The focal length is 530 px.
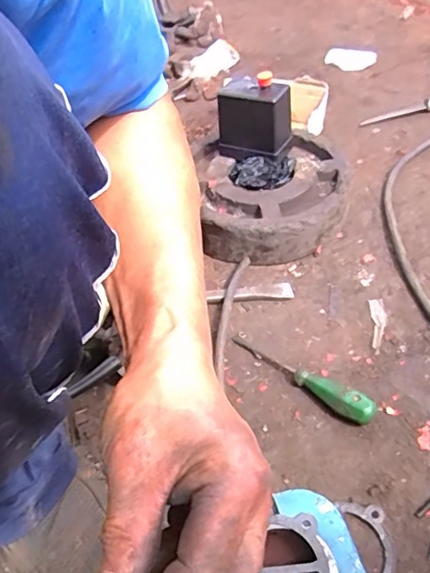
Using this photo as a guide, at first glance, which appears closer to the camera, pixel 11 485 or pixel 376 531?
pixel 11 485

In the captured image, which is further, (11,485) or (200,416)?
(11,485)

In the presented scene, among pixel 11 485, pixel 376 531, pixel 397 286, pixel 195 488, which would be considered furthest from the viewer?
pixel 397 286

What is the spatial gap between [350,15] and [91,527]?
4.137 ft

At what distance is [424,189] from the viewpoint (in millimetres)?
803

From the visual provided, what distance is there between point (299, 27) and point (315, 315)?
0.870 m

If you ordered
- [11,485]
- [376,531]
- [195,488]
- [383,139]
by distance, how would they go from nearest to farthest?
[195,488] < [11,485] < [376,531] < [383,139]

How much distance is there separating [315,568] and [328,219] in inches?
16.74

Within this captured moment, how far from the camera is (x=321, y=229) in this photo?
0.684 meters

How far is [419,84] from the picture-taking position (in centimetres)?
102.1

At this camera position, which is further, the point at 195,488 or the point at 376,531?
the point at 376,531

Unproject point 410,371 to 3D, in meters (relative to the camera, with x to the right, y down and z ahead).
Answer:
(0.213, 0.095, 0.572)

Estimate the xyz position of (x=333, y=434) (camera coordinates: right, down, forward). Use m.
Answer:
(0.119, 0.151, 0.521)

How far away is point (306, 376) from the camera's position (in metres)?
0.547

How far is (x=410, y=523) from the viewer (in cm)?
44.9

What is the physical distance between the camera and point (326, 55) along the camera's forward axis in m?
1.123

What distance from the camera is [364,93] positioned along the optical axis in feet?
3.338

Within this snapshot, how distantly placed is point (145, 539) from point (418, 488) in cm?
35.4

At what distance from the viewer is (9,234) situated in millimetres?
135

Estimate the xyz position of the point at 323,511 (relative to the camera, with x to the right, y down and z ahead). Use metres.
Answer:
(0.086, 0.180, 0.404)

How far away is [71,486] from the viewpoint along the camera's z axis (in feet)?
1.418

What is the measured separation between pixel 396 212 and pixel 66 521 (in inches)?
23.45

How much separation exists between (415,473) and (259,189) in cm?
39.7
